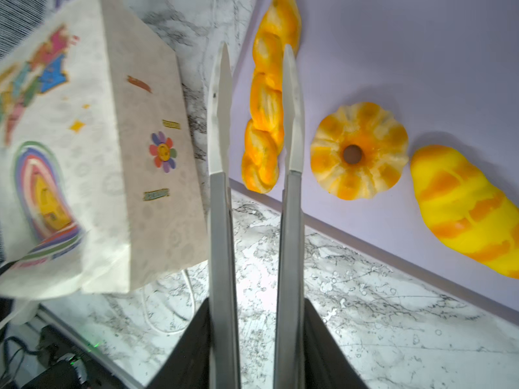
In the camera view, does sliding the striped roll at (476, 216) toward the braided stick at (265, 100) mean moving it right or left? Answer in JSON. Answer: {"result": "left"}
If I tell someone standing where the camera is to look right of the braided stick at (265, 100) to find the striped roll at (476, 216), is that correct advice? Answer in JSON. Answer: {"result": "yes"}
